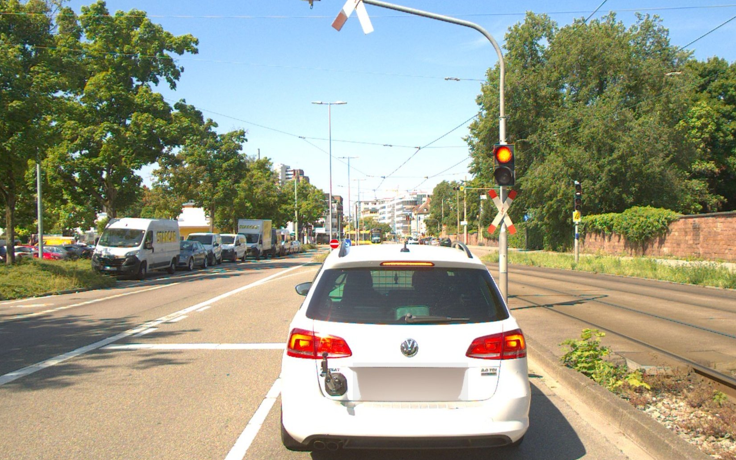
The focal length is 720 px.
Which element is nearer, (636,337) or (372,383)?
(372,383)

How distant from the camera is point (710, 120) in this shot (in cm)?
7280

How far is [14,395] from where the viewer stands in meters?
7.05

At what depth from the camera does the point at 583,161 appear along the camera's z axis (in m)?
51.7

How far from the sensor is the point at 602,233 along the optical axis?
46139mm

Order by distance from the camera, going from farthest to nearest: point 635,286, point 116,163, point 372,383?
point 116,163 → point 635,286 → point 372,383

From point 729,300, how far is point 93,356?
1214cm

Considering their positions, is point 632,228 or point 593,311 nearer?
point 593,311

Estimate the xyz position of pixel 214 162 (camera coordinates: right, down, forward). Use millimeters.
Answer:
(-11563, -4870, 55015)

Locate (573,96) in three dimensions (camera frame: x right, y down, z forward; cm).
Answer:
(1545, -957, 5399)

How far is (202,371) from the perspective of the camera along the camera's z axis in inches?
330

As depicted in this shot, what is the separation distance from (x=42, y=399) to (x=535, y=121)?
52.2 metres

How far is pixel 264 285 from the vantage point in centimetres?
2320

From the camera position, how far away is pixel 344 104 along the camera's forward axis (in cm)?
4902

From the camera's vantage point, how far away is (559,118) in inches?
2184

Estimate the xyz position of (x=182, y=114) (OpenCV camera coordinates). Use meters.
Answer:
(-8.76, -5.23, 34.51)

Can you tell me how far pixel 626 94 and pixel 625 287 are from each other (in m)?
40.1

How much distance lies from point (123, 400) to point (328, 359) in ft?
10.1

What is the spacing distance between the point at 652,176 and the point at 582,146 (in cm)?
535

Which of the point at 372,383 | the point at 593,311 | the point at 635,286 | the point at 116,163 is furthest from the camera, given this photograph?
the point at 116,163

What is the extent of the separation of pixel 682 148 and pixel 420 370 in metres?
58.2

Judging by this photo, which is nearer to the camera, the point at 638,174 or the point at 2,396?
the point at 2,396

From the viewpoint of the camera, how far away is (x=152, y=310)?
51.0 feet
